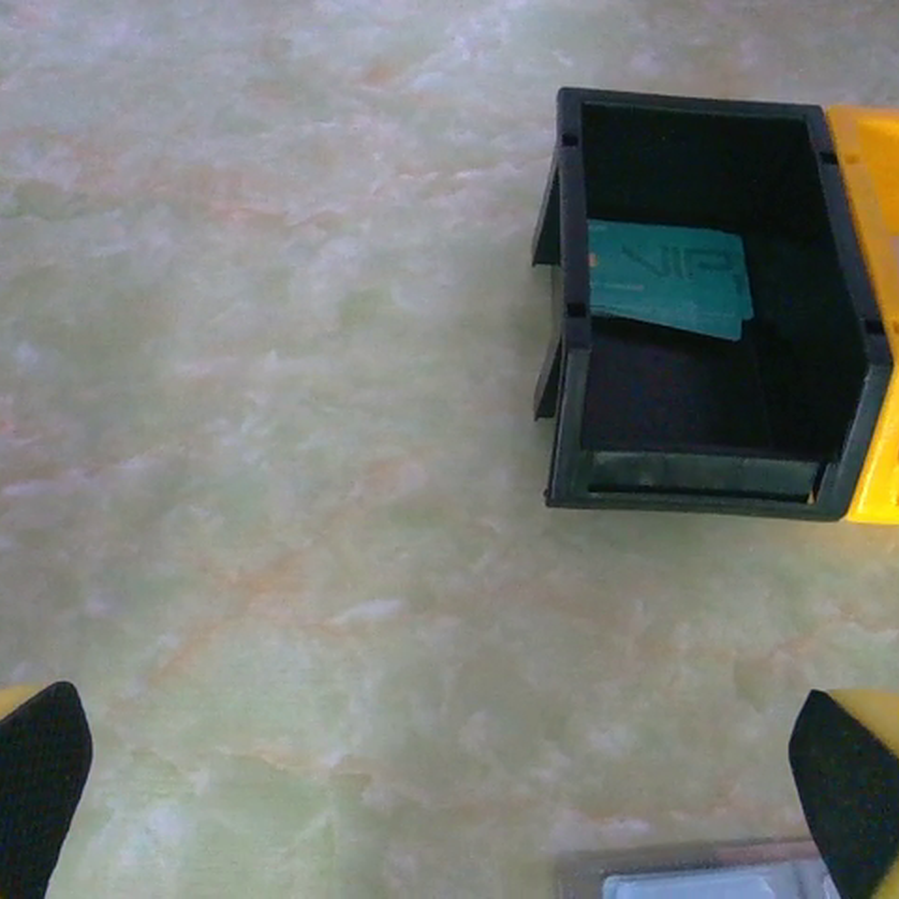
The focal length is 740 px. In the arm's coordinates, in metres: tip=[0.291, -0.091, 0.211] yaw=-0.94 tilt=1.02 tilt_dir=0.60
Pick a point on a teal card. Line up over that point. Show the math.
Teal card: pixel (667, 276)
Going straight down, the gripper lands at: (413, 791)
Error right in the picture ≈ 0.118 m
Error up in the picture ≈ 0.232 m
Picture right, in the arm's axes = (cos(yaw), sin(yaw)) = (cos(-0.94), sin(-0.94)) = (0.590, -0.808)
Picture up, in the arm's axes = (-sin(yaw), cos(yaw)) = (0.808, 0.590)
Move = error right × picture right + error up × picture up = 0.118 × (0.590, -0.808) + 0.232 × (0.808, 0.590) = (0.257, 0.042) m
New position = tip + move = (0.291, -0.091) + (0.257, 0.042) = (0.548, -0.049) m
Length of the move = √(0.257² + 0.042²) = 0.260 m
Already lined up (within 0.02 m)? 0.260 ≥ 0.02, so no
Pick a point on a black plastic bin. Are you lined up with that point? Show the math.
Black plastic bin: pixel (677, 420)
Going straight down, the gripper lands at: (413, 791)
Error right in the picture ≈ 0.116 m
Error up in the picture ≈ 0.155 m
Picture right, in the arm's axes = (cos(yaw), sin(yaw)) = (cos(-0.94), sin(-0.94)) = (0.590, -0.808)
Picture up, in the arm's axes = (-sin(yaw), cos(yaw)) = (0.808, 0.590)
Move = error right × picture right + error up × picture up = 0.116 × (0.590, -0.808) + 0.155 × (0.808, 0.590) = (0.194, -0.002) m
New position = tip + move = (0.291, -0.091) + (0.194, -0.002) = (0.485, -0.093) m
Length of the move = √(0.194² + (-0.002)²) = 0.194 m
Lined up (within 0.02 m)? 0.194 ≥ 0.02, so no
